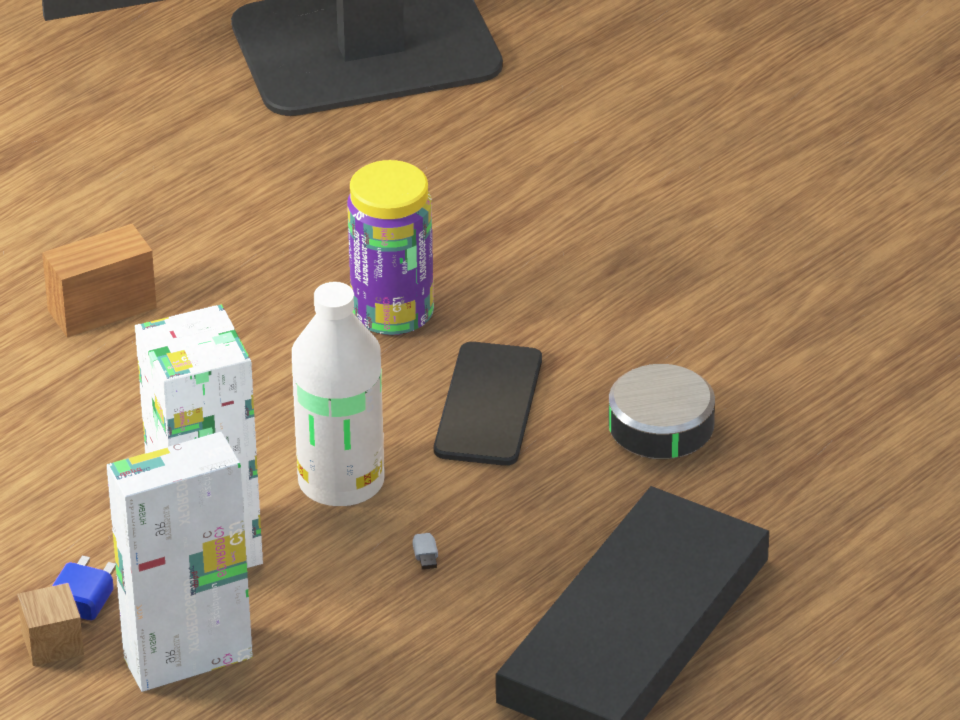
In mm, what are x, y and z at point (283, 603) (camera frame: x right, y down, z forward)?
(-151, 187, 3159)

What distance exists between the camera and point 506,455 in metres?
3.27

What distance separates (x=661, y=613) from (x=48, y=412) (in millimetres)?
559

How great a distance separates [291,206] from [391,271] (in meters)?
0.21

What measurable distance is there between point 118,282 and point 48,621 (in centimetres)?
40.4

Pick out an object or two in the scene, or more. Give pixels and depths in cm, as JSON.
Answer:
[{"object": "USB stick", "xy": [425, 550], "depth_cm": 319.2}, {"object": "bottle", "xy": [338, 403], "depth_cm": 317.4}]

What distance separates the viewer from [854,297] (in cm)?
343.6

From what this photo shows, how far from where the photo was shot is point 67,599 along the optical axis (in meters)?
3.11

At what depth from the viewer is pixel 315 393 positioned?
10.408 feet

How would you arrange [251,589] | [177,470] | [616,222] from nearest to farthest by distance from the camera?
[177,470] → [251,589] → [616,222]

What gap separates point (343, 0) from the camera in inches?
143.19

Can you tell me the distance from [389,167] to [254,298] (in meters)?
0.18

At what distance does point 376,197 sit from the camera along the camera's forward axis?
10.895 feet

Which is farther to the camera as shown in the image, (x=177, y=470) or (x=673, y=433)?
(x=673, y=433)

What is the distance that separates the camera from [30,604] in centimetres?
310.3

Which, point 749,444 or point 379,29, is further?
point 379,29

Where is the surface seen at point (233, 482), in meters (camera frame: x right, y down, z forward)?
(-0.179, 0.089, 2.994)

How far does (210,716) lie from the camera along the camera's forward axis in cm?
306.6
